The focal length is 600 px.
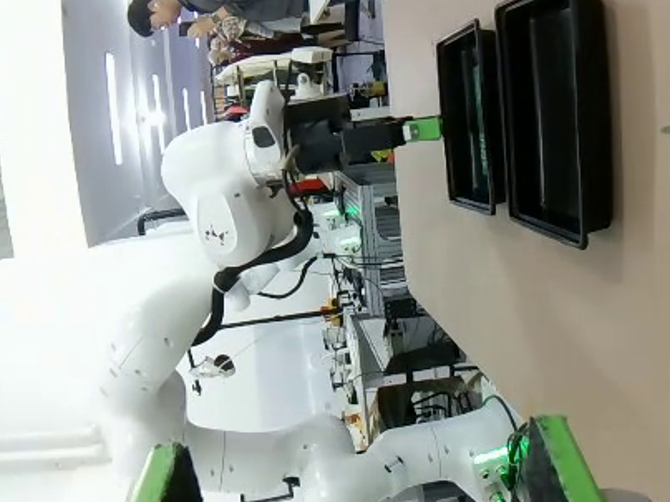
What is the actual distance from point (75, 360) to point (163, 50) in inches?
157.73

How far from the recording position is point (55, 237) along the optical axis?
13.083ft

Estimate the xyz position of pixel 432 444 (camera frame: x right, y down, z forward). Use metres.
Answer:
(0.165, 0.335, 0.992)

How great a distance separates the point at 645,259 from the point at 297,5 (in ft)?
8.68

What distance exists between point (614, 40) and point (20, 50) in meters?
4.27

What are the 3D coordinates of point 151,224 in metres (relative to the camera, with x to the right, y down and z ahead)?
(-1.498, -0.225, 4.767)

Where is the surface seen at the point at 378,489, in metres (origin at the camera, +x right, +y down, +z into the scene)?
(0.069, 0.396, 0.943)

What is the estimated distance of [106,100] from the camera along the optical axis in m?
4.72

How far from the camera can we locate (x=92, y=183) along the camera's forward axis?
13.939 feet

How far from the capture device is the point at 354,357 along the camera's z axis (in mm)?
2691

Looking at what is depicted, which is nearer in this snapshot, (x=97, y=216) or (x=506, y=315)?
(x=506, y=315)

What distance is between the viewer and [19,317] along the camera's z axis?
4.04 m

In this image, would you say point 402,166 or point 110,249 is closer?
point 402,166

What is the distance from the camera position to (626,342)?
1.278 feet

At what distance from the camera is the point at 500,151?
0.55 m

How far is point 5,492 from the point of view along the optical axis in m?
3.89

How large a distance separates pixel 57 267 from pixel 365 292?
2.51 metres

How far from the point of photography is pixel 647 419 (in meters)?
0.36

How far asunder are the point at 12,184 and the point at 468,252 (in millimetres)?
3990

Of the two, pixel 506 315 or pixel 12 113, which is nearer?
pixel 506 315

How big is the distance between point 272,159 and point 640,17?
1.416 ft

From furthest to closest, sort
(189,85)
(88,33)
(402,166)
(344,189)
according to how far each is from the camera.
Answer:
(189,85)
(88,33)
(344,189)
(402,166)

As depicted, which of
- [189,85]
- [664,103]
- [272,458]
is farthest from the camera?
[189,85]
